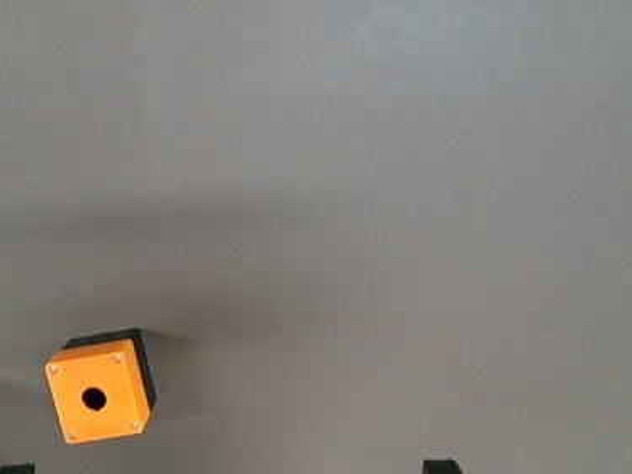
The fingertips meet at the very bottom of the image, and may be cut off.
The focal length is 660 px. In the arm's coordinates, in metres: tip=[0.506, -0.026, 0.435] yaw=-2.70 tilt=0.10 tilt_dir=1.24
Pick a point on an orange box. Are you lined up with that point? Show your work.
Orange box: at (97, 378)
Where the gripper would land: (289, 209)
Gap right in the picture: about -0.166 m
Gap up in the picture: about -0.138 m
Picture right, in the arm's axes = (cos(yaw), sin(yaw)) = (cos(-2.70), sin(-2.70)) = (-0.904, -0.427)
Picture up, in the arm's axes = (-sin(yaw), cos(yaw)) = (0.427, -0.904)
Move = gap right * picture right + gap up * picture up = -0.166 * (-0.904, -0.427) + (-0.138) * (0.427, -0.904) = (0.091, 0.196) m
New position = tip + move = (0.506, -0.026) + (0.091, 0.196) = (0.597, 0.170) m
Length of the move = sqrt(0.091^2 + 0.196^2) = 0.216 m
Lined up (within 0.02 m)? 0.216 >= 0.02, so no
